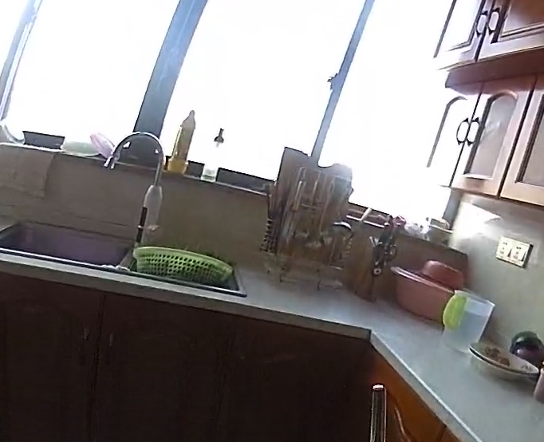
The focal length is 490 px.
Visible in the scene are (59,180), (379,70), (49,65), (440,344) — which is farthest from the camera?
(379,70)

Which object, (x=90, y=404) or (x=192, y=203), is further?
(x=192, y=203)

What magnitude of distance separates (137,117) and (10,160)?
1.635 feet

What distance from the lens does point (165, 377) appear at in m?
1.21

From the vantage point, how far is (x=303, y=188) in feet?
5.12

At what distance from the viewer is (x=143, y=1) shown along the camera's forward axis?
69.79 inches

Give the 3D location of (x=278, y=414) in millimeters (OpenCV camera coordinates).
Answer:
(10, 520, 1265)

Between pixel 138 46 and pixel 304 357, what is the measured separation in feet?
4.38

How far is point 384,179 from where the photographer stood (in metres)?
1.98

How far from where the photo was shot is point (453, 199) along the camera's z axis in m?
2.03

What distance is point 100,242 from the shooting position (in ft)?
5.05

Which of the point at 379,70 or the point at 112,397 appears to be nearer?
the point at 112,397

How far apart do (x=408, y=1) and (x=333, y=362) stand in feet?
5.03

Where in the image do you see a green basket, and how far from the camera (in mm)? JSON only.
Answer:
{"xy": [183, 262], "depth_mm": 1293}

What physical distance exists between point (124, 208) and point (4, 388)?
710 mm

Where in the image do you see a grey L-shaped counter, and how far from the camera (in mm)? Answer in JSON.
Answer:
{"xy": [529, 417], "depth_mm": 867}

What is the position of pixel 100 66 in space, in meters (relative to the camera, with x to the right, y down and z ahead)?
(-0.676, -0.628, 1.781)

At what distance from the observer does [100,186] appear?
162.0 centimetres

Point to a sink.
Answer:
[65,246]

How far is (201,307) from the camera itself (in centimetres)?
120.1
